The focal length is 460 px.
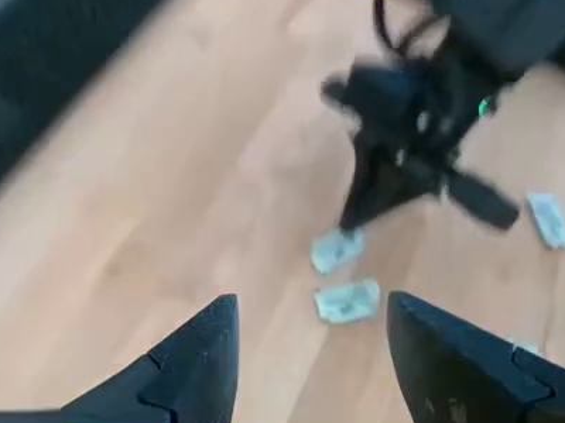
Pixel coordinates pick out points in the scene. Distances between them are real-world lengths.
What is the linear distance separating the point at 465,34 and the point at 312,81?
0.24 m

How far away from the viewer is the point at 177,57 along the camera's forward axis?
1.514 feet

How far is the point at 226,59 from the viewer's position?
47.3 cm

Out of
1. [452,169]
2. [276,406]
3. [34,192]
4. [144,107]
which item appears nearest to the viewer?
[452,169]

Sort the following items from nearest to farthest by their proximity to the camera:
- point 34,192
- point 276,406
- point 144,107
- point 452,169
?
point 452,169
point 276,406
point 34,192
point 144,107

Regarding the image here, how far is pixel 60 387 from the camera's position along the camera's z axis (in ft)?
1.05

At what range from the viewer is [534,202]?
1.566 ft

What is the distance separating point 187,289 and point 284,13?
33.1 cm

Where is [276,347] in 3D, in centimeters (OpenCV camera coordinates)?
(-0.5, 11.0, 36.5)

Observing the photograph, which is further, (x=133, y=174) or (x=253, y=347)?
(x=133, y=174)

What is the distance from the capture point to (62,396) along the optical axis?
0.32 m

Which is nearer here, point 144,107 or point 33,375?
point 33,375

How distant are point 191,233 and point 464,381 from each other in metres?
0.34

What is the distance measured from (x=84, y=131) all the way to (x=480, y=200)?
1.086 feet

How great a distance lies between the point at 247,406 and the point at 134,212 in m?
0.18

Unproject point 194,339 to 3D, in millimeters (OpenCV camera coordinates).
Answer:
(-15, 22, 78)

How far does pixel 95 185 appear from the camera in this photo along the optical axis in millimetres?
389

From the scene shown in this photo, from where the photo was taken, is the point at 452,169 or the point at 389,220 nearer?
the point at 452,169

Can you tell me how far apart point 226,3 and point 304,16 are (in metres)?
0.09

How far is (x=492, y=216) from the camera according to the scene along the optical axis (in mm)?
287

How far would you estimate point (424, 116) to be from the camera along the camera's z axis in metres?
0.30

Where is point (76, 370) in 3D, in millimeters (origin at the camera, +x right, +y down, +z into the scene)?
(-152, 118, 327)

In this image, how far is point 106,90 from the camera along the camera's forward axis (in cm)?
42.8
